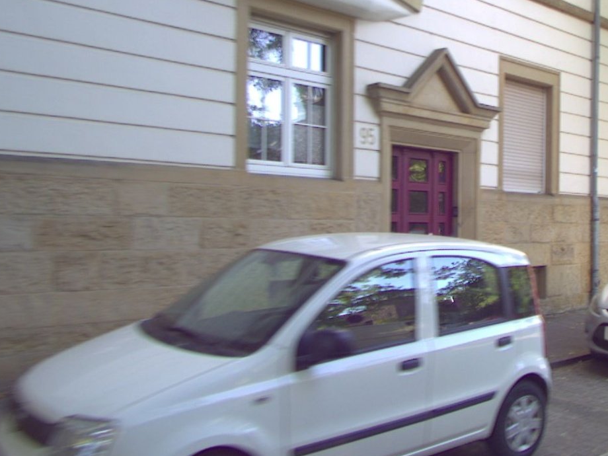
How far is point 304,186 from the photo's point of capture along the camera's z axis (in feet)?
24.8

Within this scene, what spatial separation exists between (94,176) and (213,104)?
143 centimetres

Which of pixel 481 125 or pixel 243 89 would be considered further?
pixel 481 125

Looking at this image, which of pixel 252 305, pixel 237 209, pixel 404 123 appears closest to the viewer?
pixel 252 305

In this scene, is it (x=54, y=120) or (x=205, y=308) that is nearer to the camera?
(x=205, y=308)

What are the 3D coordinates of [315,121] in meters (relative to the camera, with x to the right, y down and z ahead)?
(0.16, -1.25, 8.08)

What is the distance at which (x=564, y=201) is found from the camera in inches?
408

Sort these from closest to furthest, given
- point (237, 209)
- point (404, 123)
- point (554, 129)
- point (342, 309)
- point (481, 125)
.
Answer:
point (342, 309)
point (237, 209)
point (404, 123)
point (481, 125)
point (554, 129)

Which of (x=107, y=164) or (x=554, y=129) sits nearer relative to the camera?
(x=107, y=164)

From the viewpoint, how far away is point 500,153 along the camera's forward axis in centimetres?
951

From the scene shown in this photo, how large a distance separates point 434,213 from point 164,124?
4.06 metres

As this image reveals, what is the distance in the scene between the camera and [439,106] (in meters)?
8.61

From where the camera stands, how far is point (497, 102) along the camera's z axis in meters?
9.44

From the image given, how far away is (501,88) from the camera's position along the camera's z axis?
954 centimetres

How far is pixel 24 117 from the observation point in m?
6.09

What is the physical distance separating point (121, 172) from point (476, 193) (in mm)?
4945

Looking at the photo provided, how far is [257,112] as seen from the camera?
7950 mm

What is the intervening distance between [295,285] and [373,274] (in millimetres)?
448

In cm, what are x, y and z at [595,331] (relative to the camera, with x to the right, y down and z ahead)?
(313, 107, 667)

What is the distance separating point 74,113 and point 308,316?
3032 mm

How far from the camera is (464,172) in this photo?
9.20 meters

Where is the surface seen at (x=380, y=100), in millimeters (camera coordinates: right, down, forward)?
(965, -1517, 8098)

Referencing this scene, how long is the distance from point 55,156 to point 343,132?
3210mm
